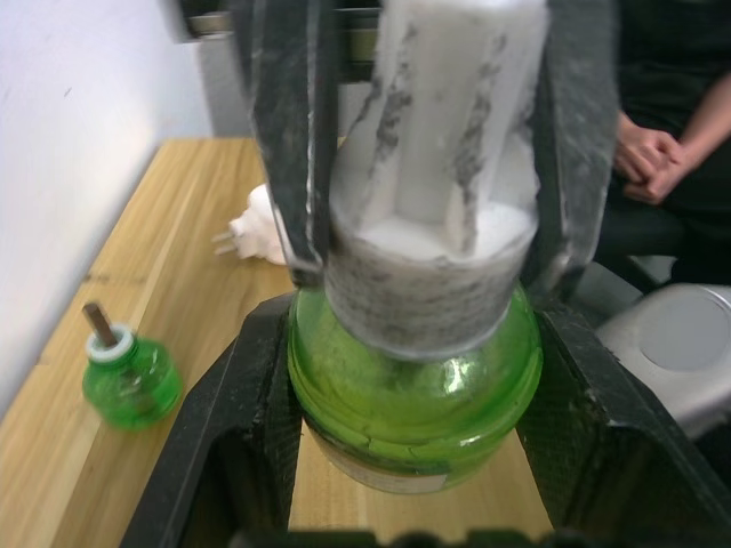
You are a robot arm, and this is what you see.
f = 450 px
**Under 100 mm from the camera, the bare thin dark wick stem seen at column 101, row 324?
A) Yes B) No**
B

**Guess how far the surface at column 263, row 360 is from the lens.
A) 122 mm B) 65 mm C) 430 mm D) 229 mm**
B

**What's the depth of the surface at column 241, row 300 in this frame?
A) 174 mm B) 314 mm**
B

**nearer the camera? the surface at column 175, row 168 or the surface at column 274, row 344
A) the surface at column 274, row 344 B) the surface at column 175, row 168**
A

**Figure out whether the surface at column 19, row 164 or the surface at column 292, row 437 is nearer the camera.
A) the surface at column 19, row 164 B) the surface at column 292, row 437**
B

